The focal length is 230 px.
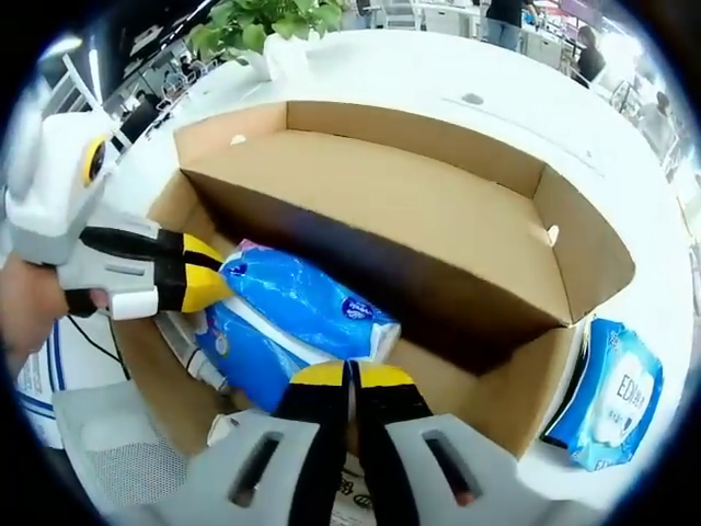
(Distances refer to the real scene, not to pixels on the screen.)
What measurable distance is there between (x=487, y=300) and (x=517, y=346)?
0.137 feet

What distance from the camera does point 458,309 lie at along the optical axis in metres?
0.104

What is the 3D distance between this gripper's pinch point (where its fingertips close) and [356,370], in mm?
32

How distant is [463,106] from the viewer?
0.248 metres

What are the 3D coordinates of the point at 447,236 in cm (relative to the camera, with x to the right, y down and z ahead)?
(4.1, -1.0, 9.3)

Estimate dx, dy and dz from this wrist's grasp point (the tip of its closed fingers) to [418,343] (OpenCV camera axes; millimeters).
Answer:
(35, 3, 19)

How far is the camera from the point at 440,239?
0.299 feet

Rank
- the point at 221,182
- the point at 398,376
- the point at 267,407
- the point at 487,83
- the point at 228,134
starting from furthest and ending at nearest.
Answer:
the point at 487,83 → the point at 228,134 → the point at 221,182 → the point at 267,407 → the point at 398,376

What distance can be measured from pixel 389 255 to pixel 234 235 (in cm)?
18.5

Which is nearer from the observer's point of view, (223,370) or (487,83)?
(223,370)

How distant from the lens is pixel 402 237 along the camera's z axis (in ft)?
0.294

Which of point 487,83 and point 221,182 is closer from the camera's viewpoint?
point 221,182

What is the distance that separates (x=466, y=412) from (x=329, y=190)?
160 mm

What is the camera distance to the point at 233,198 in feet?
0.477

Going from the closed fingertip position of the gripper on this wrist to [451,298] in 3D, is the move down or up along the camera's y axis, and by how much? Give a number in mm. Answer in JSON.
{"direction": "up", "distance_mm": 37}

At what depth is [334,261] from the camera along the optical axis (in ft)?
0.455

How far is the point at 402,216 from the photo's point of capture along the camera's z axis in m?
0.103

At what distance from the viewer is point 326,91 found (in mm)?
329

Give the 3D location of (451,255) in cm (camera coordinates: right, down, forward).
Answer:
(3.9, -0.1, 8.3)

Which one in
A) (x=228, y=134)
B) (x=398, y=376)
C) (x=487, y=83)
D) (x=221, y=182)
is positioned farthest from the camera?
(x=487, y=83)

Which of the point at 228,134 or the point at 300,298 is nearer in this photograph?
the point at 300,298

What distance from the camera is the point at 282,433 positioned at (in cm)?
5.1

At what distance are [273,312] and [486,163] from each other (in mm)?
209

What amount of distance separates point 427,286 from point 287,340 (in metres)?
0.083

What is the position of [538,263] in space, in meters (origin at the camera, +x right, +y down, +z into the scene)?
(0.090, 0.002, 0.085)

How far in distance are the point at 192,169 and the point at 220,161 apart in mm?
27

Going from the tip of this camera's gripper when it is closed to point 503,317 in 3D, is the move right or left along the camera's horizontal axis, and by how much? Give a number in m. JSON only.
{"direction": "right", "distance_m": 0.057}
